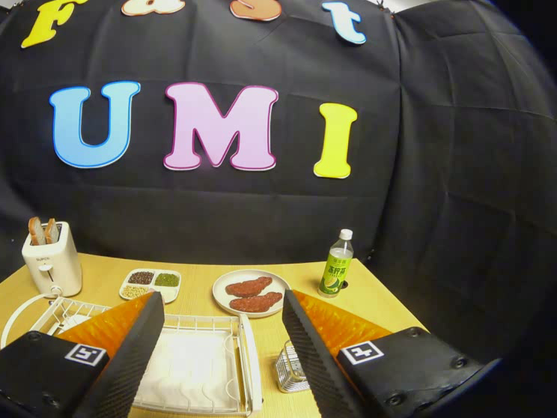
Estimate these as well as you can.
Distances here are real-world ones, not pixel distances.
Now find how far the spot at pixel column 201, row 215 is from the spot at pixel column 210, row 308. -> It comes to 33.8 cm.
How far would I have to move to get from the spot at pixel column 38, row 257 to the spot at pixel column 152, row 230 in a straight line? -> About 38.9 cm apart.
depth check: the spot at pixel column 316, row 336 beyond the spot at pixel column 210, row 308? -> No
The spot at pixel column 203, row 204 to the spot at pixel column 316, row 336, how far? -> About 68.4 cm apart.
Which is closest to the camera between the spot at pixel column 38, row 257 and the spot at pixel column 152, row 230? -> The spot at pixel column 38, row 257 is closer to the camera.
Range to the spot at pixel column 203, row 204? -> Looks like 72.7 cm.
